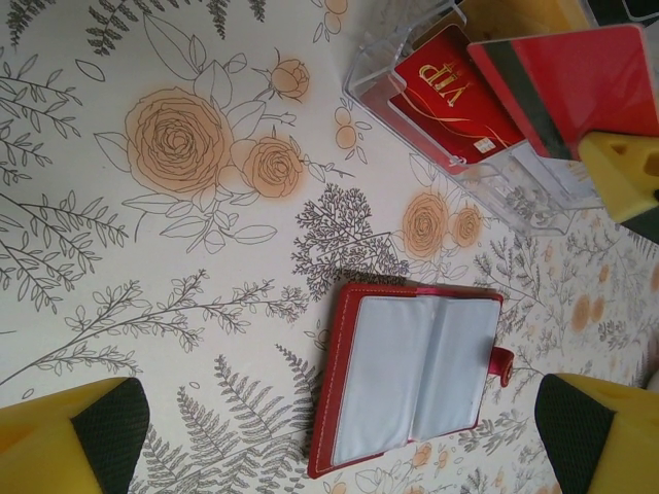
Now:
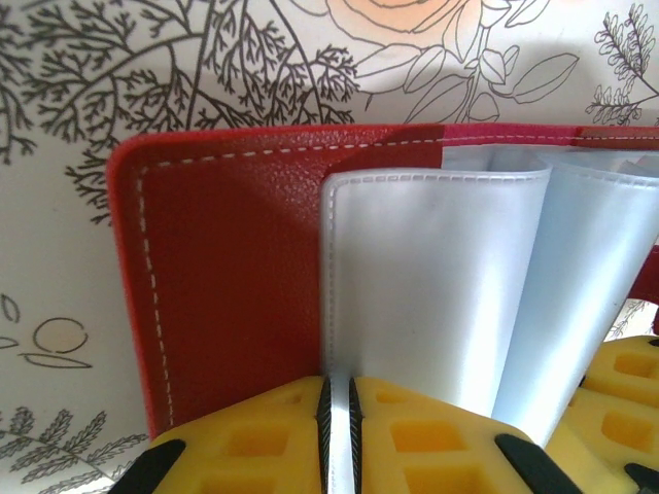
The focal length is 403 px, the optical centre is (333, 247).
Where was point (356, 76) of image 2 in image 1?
[408, 268]
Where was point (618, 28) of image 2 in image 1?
[480, 258]
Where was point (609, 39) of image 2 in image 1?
[477, 262]
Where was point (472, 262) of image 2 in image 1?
[440, 330]
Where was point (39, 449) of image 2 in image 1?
[302, 381]
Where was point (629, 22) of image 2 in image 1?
[483, 257]
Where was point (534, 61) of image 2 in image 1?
[455, 267]
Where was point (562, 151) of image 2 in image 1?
[465, 297]
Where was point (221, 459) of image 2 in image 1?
on the gripper
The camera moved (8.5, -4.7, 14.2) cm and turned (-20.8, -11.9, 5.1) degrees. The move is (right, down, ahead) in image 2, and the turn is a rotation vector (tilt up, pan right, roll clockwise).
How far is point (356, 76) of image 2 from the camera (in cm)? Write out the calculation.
Same point in image 1: (408, 268)
Lens distortion: small
Without the rotation = (408, 268) rotated by (20.8, 11.9, -5.1) degrees = (502, 101)
Shift in x = 502 - 356 = 146 px
Pixels from centre = 502 - 333 = 169 px
Depth = (focal length × move right - pixels from centre × move ahead) / shift = (403 × 8.5 - 169 × 14.2) / 146 = (3425.5 - 2399.8) / 146 = 1025.7 / 146 = 7.0 cm
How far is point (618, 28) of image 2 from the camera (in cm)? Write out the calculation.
Same point in image 1: (480, 258)
Lens distortion: small
Without the rotation = (480, 258) rotated by (20.8, 11.9, -5.1) degrees = (593, 78)
Shift in y = 78 - 28 = 50 px
Pixels from centre = 78 - 247 = -169 px
Depth = (focal length × move down - pixels from centre × move ahead) / shift = (403 × (-4.7) - (-169) × 14.2) / 50 = (-1894.1 - (-2399.8)) / 50 = 505.7 / 50 = 10.1 cm
